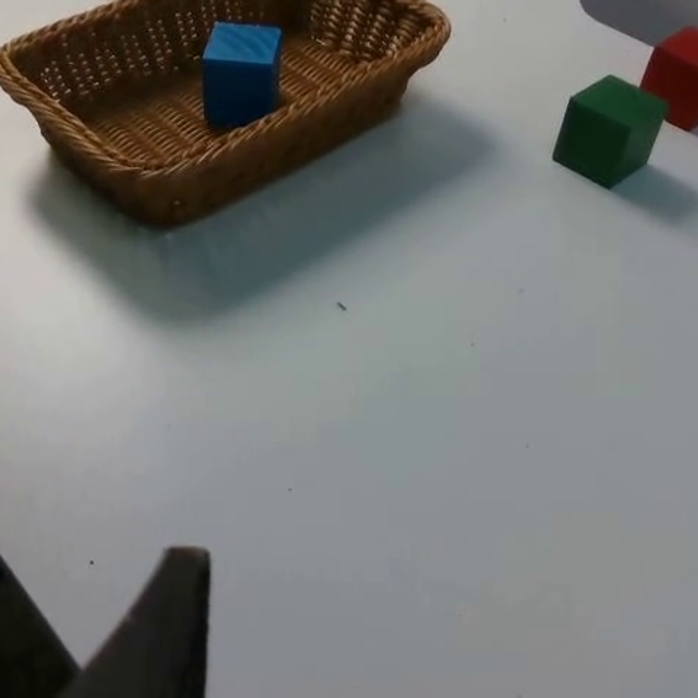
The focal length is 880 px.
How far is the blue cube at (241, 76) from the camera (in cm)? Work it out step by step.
Real span: about 5.3 cm
Edges: (203, 74), (278, 78)
Span in pixels = sqrt((278 - 203)^2 + (78 - 74)^2) = 75 px
Depth = focal length * real span / span in pixels = 880 * 5.3 / 75 = 62.2 cm
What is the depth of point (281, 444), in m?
0.477
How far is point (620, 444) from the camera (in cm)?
48.1
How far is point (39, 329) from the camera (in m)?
0.532
